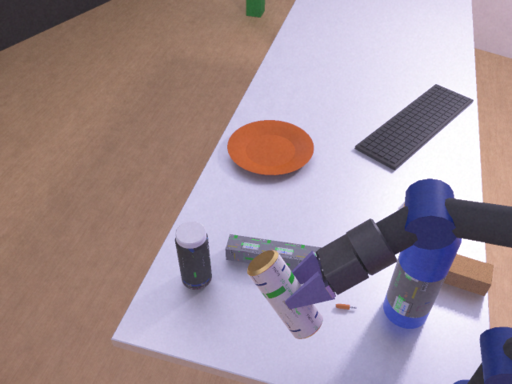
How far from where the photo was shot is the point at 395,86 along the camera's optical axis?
1.582 metres

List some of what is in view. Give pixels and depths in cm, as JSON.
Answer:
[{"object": "bottle", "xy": [418, 283], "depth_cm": 86.3}, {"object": "box", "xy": [470, 274], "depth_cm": 100.4}]

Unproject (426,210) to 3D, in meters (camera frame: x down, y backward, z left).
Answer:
(0.025, -0.646, -0.223)

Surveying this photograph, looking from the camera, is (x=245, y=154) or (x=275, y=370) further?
(x=245, y=154)

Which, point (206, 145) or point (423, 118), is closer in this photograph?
point (423, 118)

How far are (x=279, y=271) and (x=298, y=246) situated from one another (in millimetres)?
377

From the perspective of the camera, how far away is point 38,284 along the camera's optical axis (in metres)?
2.134

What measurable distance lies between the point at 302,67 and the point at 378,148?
1.571 feet

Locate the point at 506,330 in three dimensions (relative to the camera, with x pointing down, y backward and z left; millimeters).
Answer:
(202, -718, -364)

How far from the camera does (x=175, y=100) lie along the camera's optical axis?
10.289ft

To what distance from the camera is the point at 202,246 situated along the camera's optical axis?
940mm

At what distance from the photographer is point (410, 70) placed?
1.648m

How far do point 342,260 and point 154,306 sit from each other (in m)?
0.475

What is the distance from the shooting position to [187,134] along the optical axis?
288.4 cm

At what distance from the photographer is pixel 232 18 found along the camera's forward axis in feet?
12.995

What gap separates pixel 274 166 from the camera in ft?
4.258

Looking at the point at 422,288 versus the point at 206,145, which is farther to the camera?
the point at 206,145

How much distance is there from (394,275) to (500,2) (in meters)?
3.162
